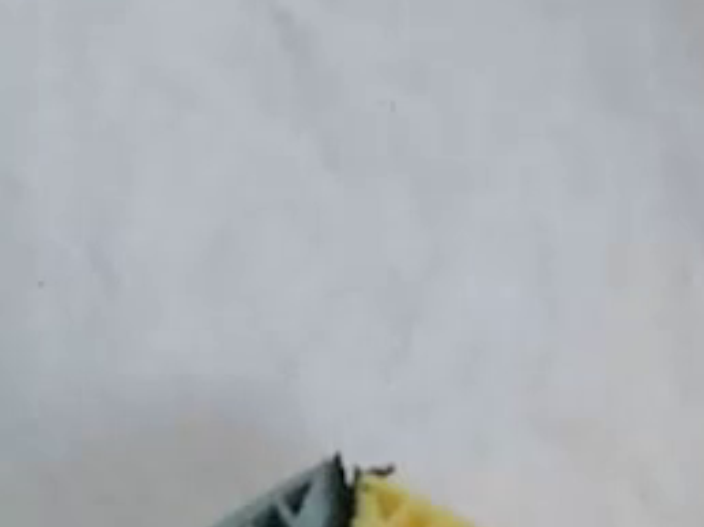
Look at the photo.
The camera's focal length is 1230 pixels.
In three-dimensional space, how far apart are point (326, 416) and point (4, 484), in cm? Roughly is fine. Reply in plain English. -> The Euclidean distance from point (326, 416) to point (4, 484) measures 5 cm.
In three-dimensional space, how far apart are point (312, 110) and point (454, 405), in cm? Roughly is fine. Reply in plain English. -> The Euclidean distance from point (312, 110) to point (454, 405) measures 5 cm.
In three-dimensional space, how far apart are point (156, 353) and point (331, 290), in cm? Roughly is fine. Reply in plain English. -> The Euclidean distance from point (156, 353) to point (331, 290) measures 3 cm.
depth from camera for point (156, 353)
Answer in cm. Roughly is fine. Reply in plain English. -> Point (156, 353) lies at roughly 17 cm from the camera.
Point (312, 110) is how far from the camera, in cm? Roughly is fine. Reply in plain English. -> The distance between the camera and point (312, 110) comes out to 18 cm.
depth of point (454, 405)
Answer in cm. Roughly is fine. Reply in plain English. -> The range from the camera to point (454, 405) is 16 cm.
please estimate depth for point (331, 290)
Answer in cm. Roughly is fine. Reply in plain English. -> In this image, the depth of point (331, 290) is roughly 17 cm.
